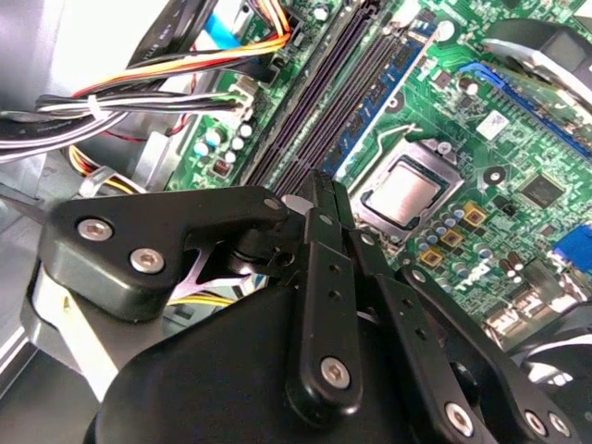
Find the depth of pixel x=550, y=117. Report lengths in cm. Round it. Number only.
16
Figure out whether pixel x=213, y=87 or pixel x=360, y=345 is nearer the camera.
pixel x=360, y=345
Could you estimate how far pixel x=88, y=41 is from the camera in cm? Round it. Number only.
20
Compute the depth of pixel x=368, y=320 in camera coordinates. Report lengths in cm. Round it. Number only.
10
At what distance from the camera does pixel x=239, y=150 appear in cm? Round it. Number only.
20
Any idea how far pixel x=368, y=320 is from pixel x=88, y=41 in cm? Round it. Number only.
21
